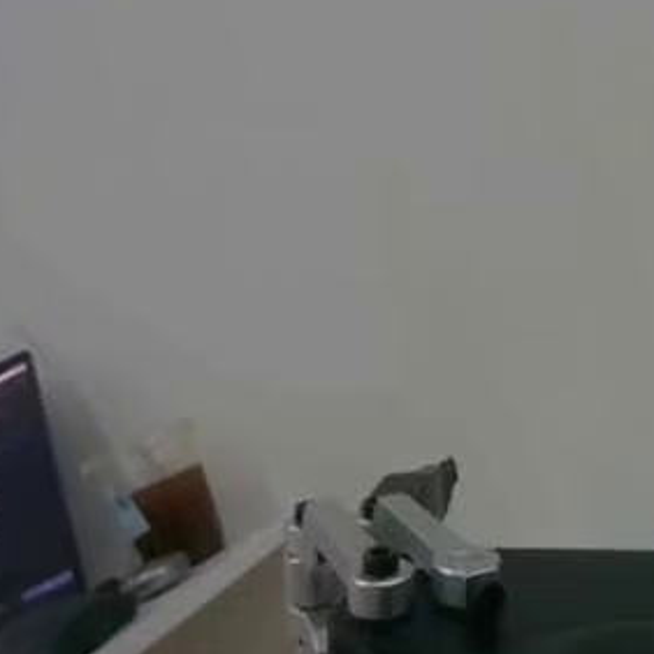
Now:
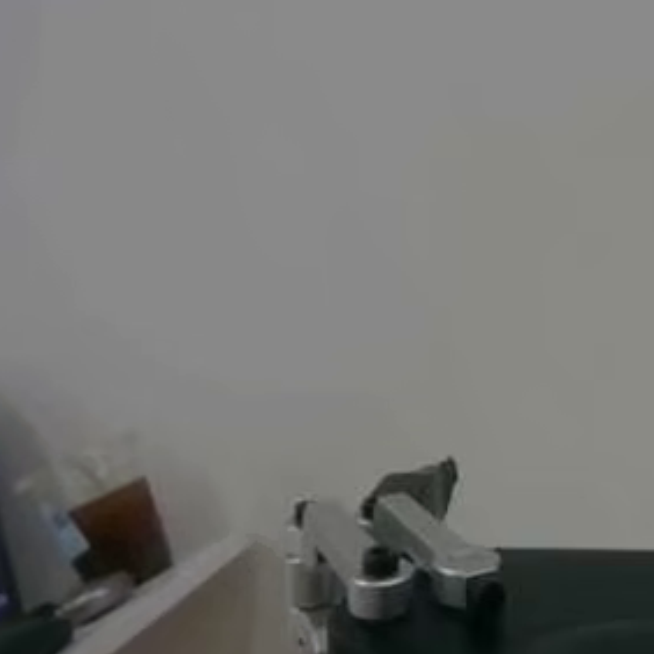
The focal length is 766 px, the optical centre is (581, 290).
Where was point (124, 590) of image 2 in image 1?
[182, 569]
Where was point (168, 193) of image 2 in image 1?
[223, 191]
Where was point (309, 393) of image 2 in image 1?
[356, 384]
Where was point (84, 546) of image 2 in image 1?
[145, 526]
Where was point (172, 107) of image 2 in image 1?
[228, 108]
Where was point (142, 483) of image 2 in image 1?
[197, 469]
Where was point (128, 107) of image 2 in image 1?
[186, 109]
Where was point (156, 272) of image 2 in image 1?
[211, 267]
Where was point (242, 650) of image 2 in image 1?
[290, 632]
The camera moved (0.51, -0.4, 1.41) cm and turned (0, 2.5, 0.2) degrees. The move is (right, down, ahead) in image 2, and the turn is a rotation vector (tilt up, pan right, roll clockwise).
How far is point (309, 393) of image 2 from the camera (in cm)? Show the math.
In image 1: (356, 384)
Lens distortion: small
Corrected for the turn = (356, 384) rotated by (0, -2.5, -0.2) degrees = (320, 386)
Parallax in x = 320 - 309 = 11 px
Pixels from centre = 320 - 581 = -261 px
Depth = (focal length * move right - pixels from centre * move ahead) / parallax = (766 * 0.51 - (-261) * 1.41) / 11 = (390.66 - (-368.01)) / 11 = 758.67 / 11 = 69.0 cm
